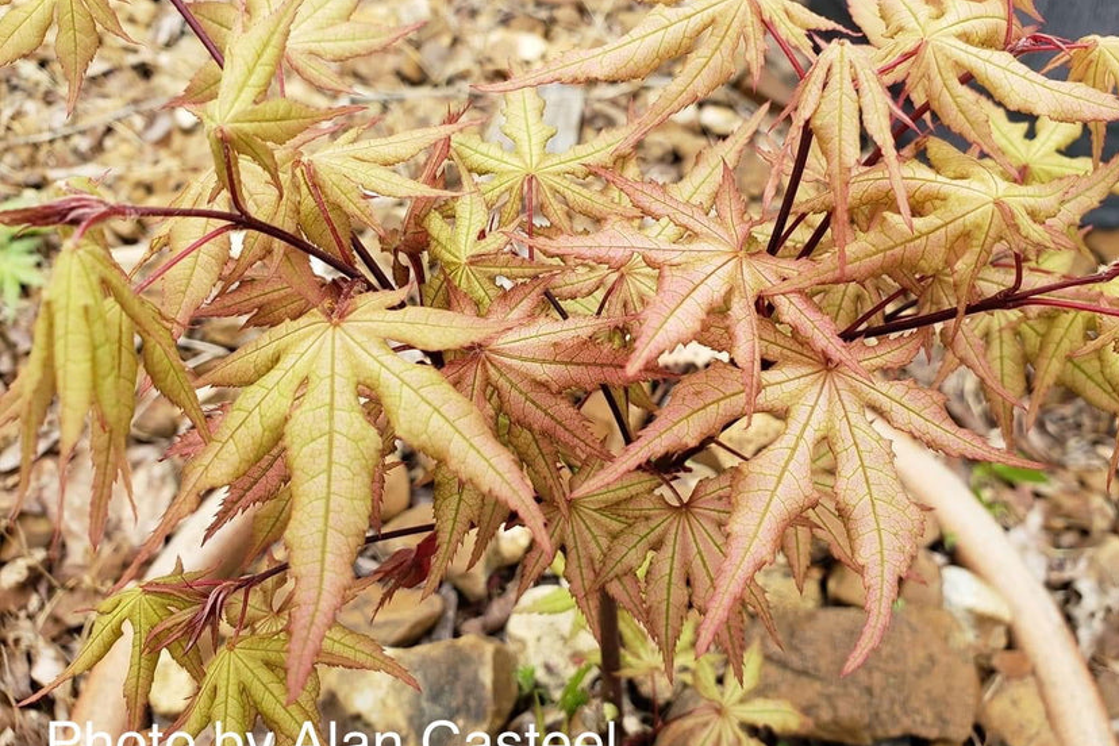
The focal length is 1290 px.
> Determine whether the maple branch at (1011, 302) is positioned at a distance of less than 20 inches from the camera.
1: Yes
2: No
1
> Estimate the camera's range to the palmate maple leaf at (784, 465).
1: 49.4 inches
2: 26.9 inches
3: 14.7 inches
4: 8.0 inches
4
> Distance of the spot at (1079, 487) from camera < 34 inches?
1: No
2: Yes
2
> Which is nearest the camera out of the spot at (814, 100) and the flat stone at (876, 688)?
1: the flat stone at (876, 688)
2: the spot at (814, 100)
2
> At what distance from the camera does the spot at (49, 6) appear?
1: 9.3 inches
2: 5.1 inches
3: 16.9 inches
1
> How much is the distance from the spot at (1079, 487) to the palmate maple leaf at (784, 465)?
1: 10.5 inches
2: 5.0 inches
1
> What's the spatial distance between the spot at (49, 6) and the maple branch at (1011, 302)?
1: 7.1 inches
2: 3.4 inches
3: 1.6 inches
1
